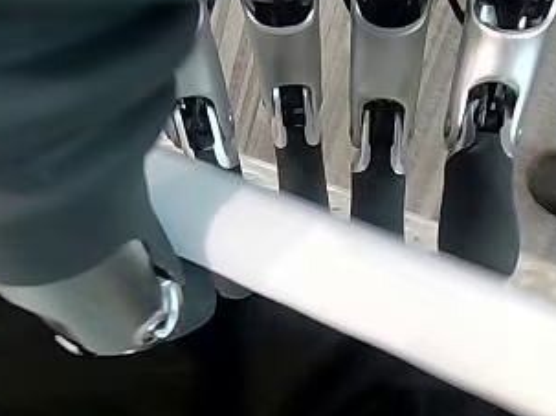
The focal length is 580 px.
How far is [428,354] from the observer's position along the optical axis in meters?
0.079

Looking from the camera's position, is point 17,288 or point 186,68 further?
point 186,68

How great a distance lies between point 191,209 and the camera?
9.3 cm

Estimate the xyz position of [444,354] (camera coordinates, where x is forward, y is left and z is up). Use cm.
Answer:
(7.8, -2.3, -2.1)

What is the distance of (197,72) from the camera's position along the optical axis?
116 mm

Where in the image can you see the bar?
(509, 363)

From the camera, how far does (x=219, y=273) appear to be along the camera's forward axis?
0.321 feet

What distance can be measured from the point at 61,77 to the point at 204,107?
71 mm

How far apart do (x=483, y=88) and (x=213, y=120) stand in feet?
0.185

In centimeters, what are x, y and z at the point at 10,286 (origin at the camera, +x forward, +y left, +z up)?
(7.4, 3.2, -1.0)

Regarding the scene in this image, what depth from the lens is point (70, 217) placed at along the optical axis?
0.067 m

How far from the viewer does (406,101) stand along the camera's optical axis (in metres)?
0.140

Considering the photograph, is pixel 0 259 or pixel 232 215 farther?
pixel 232 215

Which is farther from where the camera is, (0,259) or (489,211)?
(489,211)

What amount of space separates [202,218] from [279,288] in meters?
0.016

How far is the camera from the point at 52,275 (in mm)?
73

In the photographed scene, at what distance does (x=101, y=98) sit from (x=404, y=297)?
0.047m

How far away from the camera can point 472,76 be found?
0.112m
